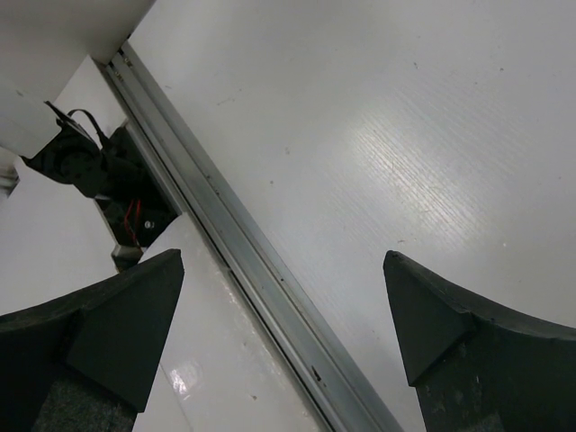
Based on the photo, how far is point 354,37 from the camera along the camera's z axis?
1.283 feet

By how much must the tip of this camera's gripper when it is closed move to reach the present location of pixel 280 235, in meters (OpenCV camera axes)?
(-0.011, 0.005, 0.244)

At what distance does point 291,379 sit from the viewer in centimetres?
35.6

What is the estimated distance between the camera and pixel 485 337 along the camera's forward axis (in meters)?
0.07

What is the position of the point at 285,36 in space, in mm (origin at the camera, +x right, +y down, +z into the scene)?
(-13, -219, 436)

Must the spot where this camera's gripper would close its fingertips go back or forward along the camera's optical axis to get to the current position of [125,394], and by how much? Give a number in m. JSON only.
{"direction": "back", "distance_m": 0.048}

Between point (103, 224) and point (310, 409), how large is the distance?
0.40m

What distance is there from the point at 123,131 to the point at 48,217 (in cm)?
23.0

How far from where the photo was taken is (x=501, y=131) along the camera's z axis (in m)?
0.31

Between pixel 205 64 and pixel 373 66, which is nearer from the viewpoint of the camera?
pixel 373 66

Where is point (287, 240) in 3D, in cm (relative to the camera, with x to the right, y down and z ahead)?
(-0.9, 3.0, 38.7)

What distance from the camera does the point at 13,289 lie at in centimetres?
62.9

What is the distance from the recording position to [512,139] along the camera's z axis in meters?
0.30

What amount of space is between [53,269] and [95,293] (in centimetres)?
60.3

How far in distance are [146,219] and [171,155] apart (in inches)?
3.88

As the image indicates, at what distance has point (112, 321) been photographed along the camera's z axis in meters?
0.10

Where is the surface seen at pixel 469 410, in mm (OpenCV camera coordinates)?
(38, 43, 76)

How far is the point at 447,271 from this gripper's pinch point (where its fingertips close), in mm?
214

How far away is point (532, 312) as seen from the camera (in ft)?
0.90

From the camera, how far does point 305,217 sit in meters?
0.38

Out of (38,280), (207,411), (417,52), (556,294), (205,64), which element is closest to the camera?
(556,294)

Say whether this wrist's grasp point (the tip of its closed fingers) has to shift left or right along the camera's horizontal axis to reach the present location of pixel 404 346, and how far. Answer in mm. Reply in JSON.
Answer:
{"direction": "right", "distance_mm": 43}

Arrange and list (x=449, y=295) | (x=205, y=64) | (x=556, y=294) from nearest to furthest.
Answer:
(x=449, y=295) < (x=556, y=294) < (x=205, y=64)

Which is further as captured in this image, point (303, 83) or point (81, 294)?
point (303, 83)

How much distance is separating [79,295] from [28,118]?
1.159 feet

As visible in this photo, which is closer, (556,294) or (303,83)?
(556,294)

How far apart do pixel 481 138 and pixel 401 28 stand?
14.7 centimetres
